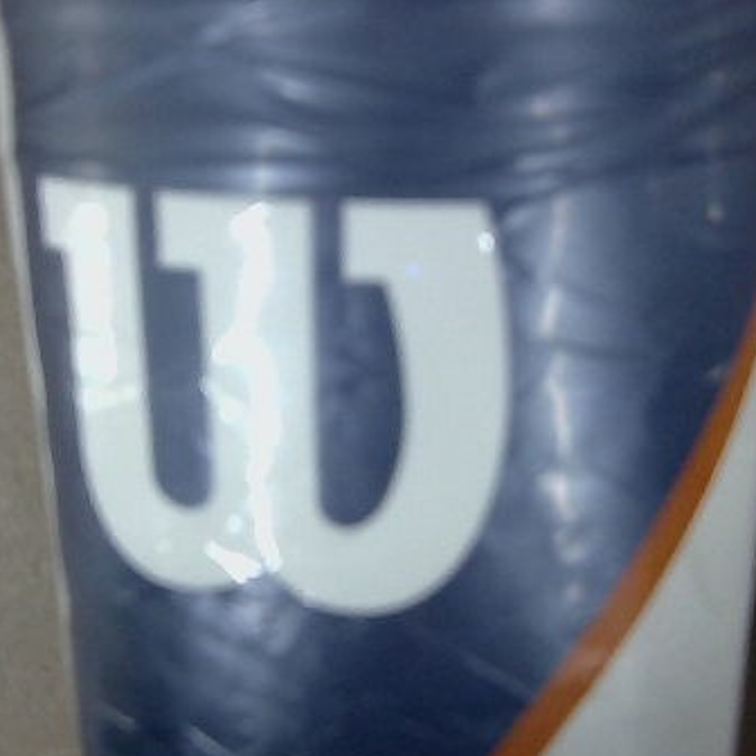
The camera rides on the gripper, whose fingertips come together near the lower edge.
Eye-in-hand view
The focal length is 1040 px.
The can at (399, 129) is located 0.098 meters from the end effector's fingertips.
